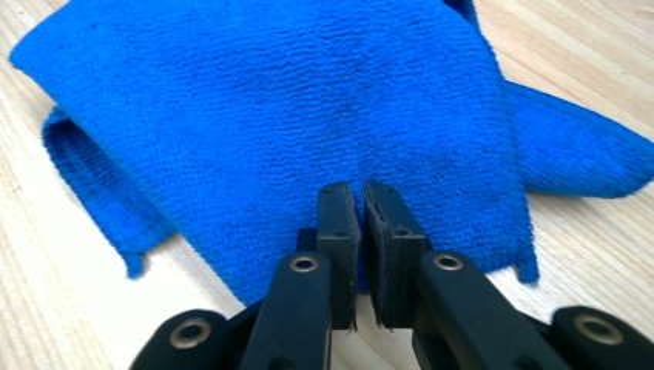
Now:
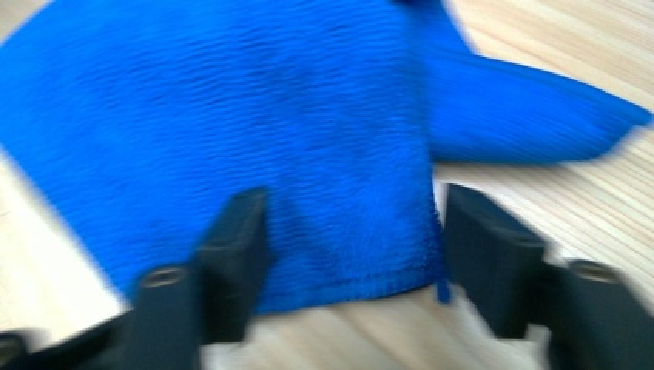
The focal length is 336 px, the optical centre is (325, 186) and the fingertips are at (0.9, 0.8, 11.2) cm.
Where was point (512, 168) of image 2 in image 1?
[531, 197]
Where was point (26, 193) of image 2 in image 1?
[53, 168]
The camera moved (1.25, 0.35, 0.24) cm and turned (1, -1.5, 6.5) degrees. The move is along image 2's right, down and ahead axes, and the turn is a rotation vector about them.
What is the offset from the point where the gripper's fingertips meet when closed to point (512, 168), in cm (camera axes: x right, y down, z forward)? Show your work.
In image 1: (531, 197)
Lens distortion: small
Without the rotation = (531, 197) rotated by (-1, 1.5, -6.5) degrees = (544, 179)
Shift in x = 544 - 512 = 32 px
Pixels from centre = 544 - 325 = 219 px
Depth = (focal length * move right - pixels from centre * move ahead) / shift = (336 * 1.25 - 219 * 0.24) / 32 = (420 - 52.56) / 32 = 367.44 / 32 = 11.5 cm
Right of the camera = (x - centre x) * depth / focal length = (512 - 325) * 11.5 / 336 = 6.4 cm
Down from the camera = (y - centre y) * depth / focal length = (168 - 186) * 11.5 / 336 = -0.6 cm
From the fingertips = (right, down, depth) - fingertips = (6.4, -0.6, 11.5) - (0.9, 0.8, 11.2) = (5.5, -1.4, 0.3) cm
If I closed now, would that point be between the fingertips? no
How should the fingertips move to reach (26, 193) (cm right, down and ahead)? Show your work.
In image 1: (53, 168)
Lens distortion: small
Without the rotation = (53, 168) rotated by (-1, 1.5, -6.5) degrees = (67, 204)
Shift in x = 67 - 26 = 41 px
Pixels from centre = 67 - 325 = -258 px
Depth = (focal length * move right - pixels from centre * move ahead) / shift = (336 * 1.25 - (-258) * 0.24) / 41 = (420 - (-61.92)) / 41 = 481.92 / 41 = 11.8 cm
Right of the camera = (x - centre x) * depth / focal length = (26 - 325) * 11.8 / 336 = -10.5 cm
Down from the camera = (y - centre y) * depth / focal length = (193 - 186) * 11.8 / 336 = 0.2 cm
From the fingertips = (right, down, depth) - fingertips = (-10.5, 0.2, 11.8) - (0.9, 0.8, 11.2) = (-11.4, -0.6, 0.6) cm
If I closed now, would that point be between the fingertips? no
